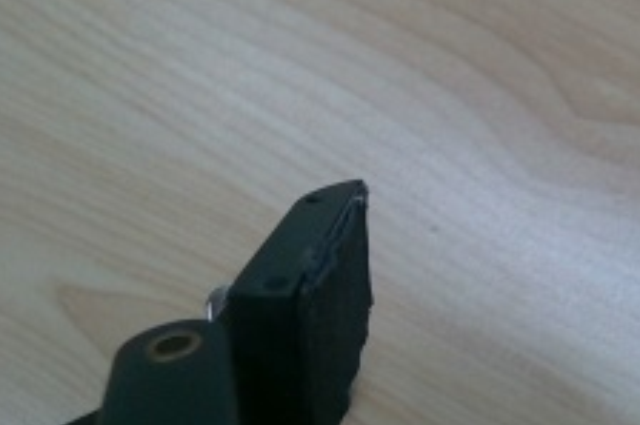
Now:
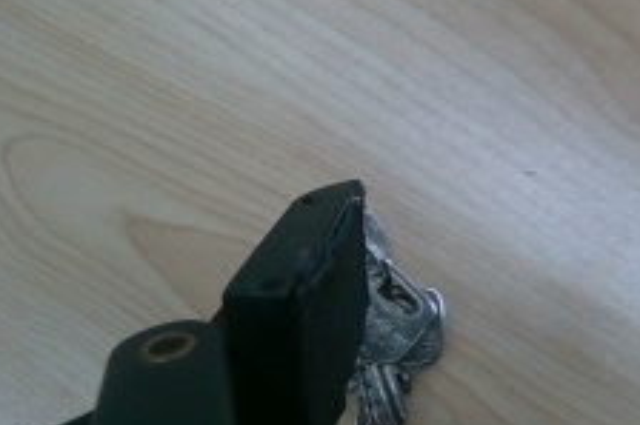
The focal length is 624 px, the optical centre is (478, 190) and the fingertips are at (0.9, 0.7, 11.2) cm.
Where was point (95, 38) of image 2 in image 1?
[33, 120]
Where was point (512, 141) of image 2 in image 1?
[419, 200]
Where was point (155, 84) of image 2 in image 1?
[89, 160]
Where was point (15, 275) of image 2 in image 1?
out of view
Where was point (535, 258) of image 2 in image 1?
[440, 307]
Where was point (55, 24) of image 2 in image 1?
out of view
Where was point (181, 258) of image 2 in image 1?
[109, 323]
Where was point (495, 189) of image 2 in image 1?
[403, 245]
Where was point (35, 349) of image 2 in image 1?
out of view
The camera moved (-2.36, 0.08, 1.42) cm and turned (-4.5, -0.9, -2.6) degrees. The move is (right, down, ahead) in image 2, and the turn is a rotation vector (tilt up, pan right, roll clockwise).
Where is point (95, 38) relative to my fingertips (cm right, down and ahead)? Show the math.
Match in image 1: (33, 120)
Lens distortion: small
Without the rotation = (33, 120) rotated by (4.5, 0.9, 2.6) degrees = (47, 51)
Shift in x = 47 - 95 = -48 px
Pixels from centre = 47 - 478 = -431 px
Depth = (focal length * move right - pixels from centre * move ahead) / shift = (624 * (-2.36) - (-431) * 1.42) / (-48) = (-1472.64 - (-612.02)) / (-48) = -860.62 / (-48) = 17.9 cm
Right of the camera = (x - centre x) * depth / focal length = (95 - 478) * 17.9 / 624 = -11.0 cm
Down from the camera = (y - centre y) * depth / focal length = (38 - 190) * 17.9 / 624 = -4.4 cm
From the fingertips = (right, down, depth) - fingertips = (-11.0, -4.4, 17.9) - (0.9, 0.7, 11.2) = (-11.9, -5.1, 6.7) cm
Between the fingers? no
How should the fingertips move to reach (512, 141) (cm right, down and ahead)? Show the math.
Match in image 1: (419, 200)
Lens distortion: small
Without the rotation = (419, 200) rotated by (4.5, 0.9, 2.6) degrees = (429, 149)
Shift in x = 429 - 512 = -83 px
Pixels from centre = 429 - 478 = -49 px
Depth = (focal length * move right - pixels from centre * move ahead) / shift = (624 * (-2.36) - (-49) * 1.42) / (-83) = (-1472.64 - (-69.58)) / (-83) = -1403.06 / (-83) = 16.9 cm
Right of the camera = (x - centre x) * depth / focal length = (512 - 478) * 16.9 / 624 = 0.9 cm
Down from the camera = (y - centre y) * depth / focal length = (141 - 190) * 16.9 / 624 = -1.3 cm
From the fingertips = (right, down, depth) - fingertips = (0.9, -1.3, 16.9) - (0.9, 0.7, 11.2) = (0.0, -2.0, 5.7) cm
Between the fingers? no
